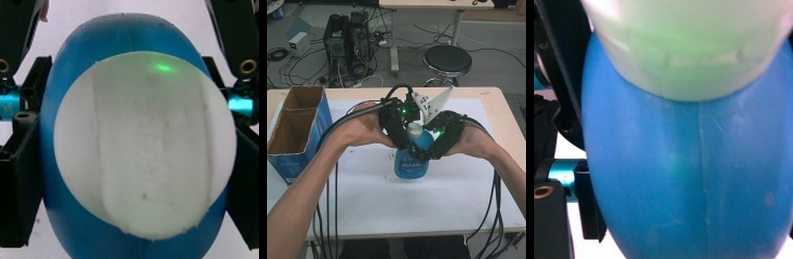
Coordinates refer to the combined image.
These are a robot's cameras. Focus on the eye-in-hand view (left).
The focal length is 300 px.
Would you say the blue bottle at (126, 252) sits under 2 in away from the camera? No.
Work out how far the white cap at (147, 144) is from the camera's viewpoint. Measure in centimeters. Somewhere near 6.5 cm.
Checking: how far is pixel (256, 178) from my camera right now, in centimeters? Estimated at 8.4 cm.
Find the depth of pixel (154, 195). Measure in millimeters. The camera is 63 mm from pixel (154, 195).
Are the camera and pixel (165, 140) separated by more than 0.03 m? Yes.
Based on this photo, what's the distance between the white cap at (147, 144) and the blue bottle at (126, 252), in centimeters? My estimate is 3.5 cm.
